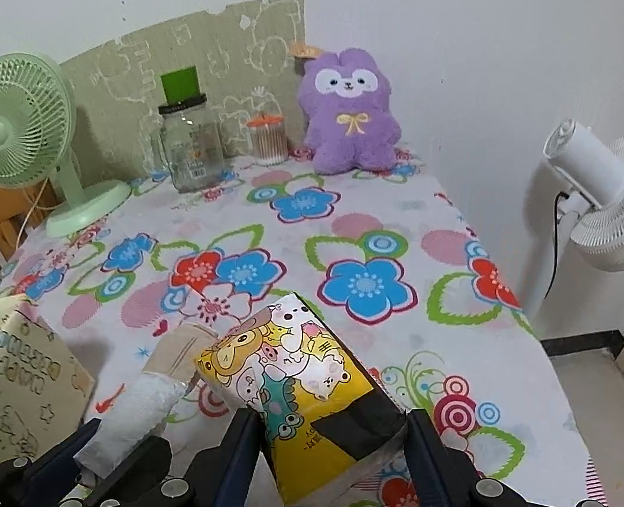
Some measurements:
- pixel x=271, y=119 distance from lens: 52.3 cm.
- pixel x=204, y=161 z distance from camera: 50.6 cm.
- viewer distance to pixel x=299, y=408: 10.6 cm.
